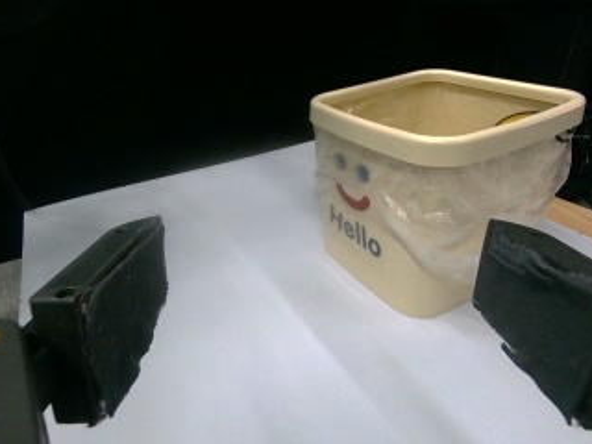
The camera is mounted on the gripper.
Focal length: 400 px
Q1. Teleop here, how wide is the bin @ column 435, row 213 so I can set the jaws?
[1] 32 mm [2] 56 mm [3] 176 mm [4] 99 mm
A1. 3

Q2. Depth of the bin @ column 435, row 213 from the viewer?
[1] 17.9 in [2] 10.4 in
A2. 2

